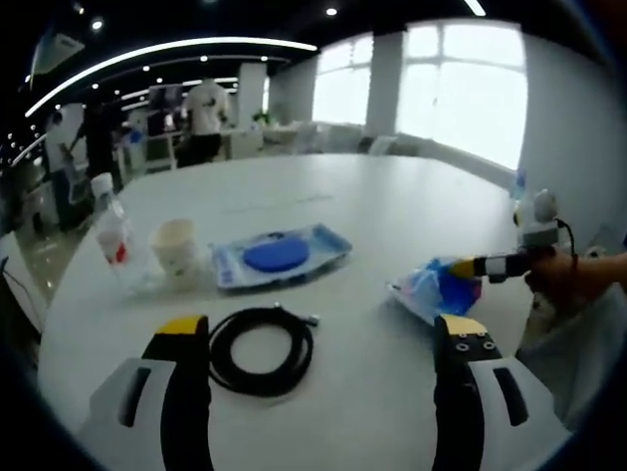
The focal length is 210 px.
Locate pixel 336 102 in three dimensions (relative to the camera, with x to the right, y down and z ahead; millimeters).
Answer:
(433, -2557, 3473)

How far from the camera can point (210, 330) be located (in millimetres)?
210

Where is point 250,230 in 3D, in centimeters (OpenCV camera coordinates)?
(-12.6, -1.0, 40.9)

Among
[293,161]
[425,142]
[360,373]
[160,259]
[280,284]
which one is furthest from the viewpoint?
[425,142]

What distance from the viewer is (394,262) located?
1.139 feet

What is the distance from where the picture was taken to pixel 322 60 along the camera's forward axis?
11.196ft

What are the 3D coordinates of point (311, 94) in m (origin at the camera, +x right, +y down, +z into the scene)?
(-0.082, -3.231, 4.079)

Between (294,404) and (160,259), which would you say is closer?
(294,404)

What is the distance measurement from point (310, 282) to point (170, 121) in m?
3.306

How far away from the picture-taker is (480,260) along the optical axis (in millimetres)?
217

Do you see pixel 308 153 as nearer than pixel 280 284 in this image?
No

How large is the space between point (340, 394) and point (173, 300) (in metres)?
0.240

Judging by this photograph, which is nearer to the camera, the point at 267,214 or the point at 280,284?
the point at 280,284

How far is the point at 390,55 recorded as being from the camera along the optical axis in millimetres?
2070

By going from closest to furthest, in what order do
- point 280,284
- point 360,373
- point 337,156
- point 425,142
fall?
point 360,373 < point 280,284 < point 337,156 < point 425,142

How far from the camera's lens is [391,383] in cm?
16.7

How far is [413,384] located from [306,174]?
2.407ft

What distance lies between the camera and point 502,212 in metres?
0.652

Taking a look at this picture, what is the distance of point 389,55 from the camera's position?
2084 mm

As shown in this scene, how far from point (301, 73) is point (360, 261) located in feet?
18.339

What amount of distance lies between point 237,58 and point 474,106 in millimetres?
5014

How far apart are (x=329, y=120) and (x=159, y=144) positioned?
3184 millimetres

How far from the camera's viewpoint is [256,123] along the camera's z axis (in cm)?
291.5
